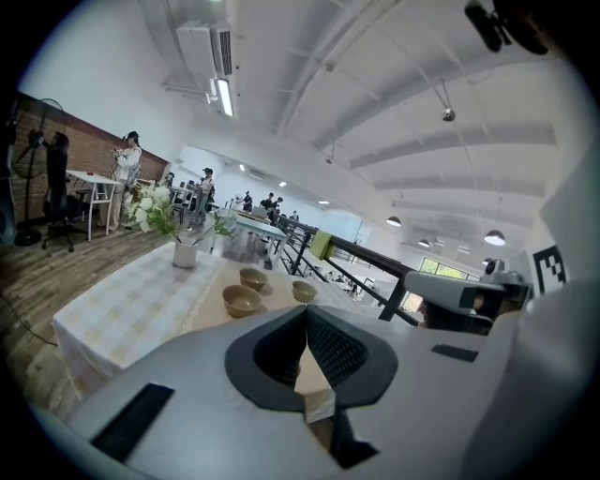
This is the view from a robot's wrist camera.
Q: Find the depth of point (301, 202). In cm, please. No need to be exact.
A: Approx. 552 centimetres
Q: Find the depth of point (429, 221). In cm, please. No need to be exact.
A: Approx. 438 centimetres
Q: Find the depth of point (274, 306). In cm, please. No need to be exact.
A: Approx. 45 centimetres
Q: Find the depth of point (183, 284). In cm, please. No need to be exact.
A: Approx. 34 centimetres
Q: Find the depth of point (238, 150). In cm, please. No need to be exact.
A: Approx. 336 centimetres
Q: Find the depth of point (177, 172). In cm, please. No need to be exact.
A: Approx. 295 centimetres
